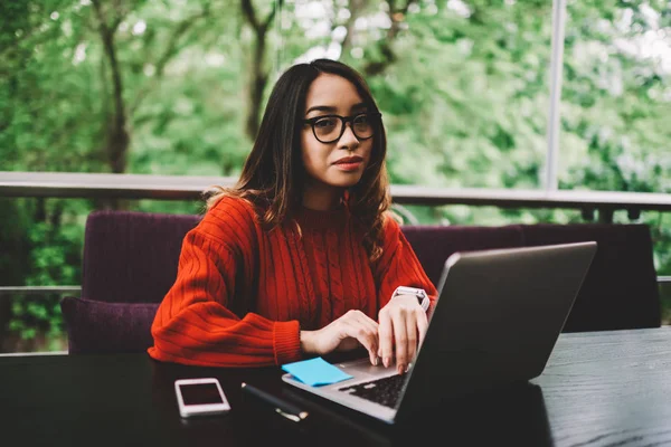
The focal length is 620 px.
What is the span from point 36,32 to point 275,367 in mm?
2805

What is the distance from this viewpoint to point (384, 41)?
400 cm

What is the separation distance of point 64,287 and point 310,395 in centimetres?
185

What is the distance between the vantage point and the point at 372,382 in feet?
3.10

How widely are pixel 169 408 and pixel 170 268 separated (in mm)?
1008

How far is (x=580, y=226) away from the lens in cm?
229

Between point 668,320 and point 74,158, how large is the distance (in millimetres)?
3245

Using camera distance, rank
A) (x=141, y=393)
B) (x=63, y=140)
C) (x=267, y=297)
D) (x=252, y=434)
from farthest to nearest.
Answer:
(x=63, y=140) > (x=267, y=297) > (x=141, y=393) > (x=252, y=434)

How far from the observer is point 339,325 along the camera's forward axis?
1079mm

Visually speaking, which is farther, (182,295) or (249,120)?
(249,120)

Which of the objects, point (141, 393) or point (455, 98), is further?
point (455, 98)

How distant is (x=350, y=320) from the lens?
3.50 ft

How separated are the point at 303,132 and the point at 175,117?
2745 mm

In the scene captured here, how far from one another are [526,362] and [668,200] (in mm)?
2251

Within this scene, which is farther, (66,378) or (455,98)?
(455,98)

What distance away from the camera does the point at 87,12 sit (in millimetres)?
3426

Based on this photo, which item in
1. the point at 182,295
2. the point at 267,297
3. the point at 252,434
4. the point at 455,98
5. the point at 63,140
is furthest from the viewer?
the point at 455,98

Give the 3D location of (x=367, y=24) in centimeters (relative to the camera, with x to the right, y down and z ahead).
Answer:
(20, -127, 394)

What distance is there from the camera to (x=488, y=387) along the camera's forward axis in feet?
3.09

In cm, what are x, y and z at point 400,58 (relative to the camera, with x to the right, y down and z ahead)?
(43, -108, 404)

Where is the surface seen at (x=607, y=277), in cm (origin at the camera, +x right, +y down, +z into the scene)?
(100, 20, 228)

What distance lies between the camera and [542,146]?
4.21 metres

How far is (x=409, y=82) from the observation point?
4.11 m
